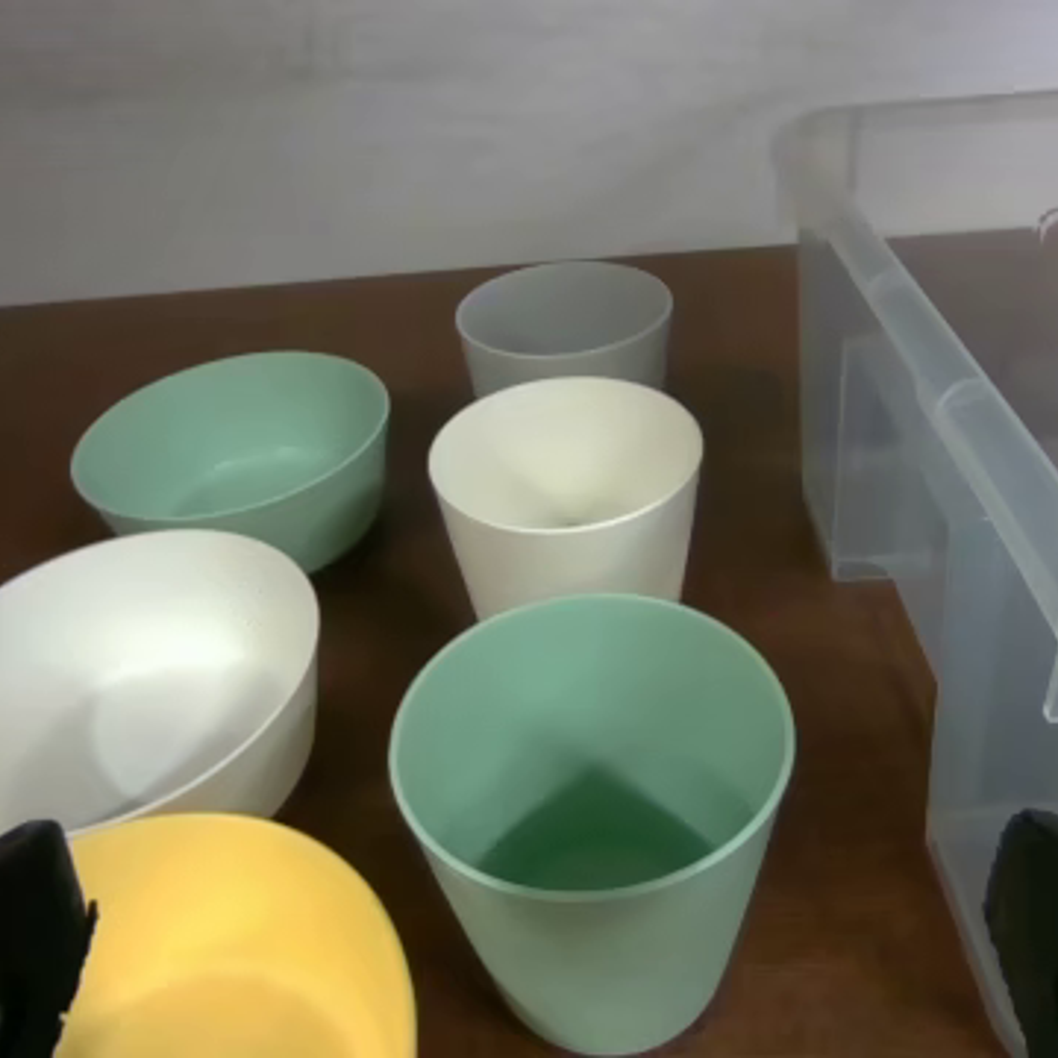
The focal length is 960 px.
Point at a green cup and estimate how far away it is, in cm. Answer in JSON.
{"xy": [592, 724], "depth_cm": 23.2}
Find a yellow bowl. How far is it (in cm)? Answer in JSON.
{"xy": [245, 965], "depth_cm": 23.3}
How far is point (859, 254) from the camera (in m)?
0.22
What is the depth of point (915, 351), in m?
0.18
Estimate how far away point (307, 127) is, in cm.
54.9
